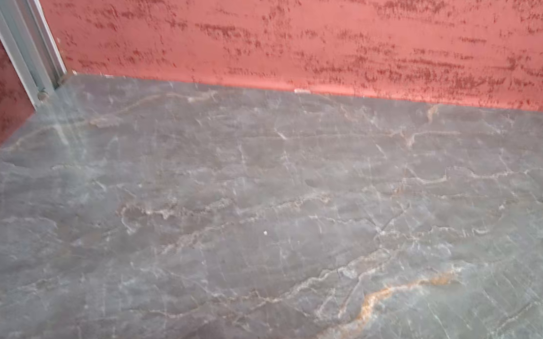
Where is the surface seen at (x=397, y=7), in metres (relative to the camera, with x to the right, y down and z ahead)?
(0.145, -0.171, 0.380)

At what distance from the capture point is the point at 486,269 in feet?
0.74

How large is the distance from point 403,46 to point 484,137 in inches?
5.57

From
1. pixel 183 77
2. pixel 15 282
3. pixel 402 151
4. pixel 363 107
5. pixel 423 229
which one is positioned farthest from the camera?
pixel 183 77

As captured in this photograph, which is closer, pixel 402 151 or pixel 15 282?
pixel 15 282

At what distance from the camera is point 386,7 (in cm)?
38.1

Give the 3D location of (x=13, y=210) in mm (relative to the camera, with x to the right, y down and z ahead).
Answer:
(-186, 30, 271)

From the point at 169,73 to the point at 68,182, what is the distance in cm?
20.5

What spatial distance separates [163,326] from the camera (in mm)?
200

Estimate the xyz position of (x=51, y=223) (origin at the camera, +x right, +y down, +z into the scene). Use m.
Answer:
(-0.156, 0.038, 0.262)

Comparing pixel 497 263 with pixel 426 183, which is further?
pixel 426 183

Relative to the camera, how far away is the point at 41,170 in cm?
30.5

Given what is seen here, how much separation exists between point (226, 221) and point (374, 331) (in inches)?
5.17

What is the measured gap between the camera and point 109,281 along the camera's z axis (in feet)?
0.73

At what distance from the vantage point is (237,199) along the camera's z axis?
0.917ft

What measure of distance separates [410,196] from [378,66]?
0.662ft

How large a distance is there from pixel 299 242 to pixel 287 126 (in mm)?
148

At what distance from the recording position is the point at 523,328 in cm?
19.0

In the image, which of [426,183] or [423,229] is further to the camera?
[426,183]

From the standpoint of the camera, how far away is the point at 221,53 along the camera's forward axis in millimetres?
432

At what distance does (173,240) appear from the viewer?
0.25 metres

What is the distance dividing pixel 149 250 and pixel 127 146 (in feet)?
0.40

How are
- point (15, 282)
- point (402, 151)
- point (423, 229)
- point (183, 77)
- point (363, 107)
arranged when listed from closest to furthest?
point (15, 282)
point (423, 229)
point (402, 151)
point (363, 107)
point (183, 77)
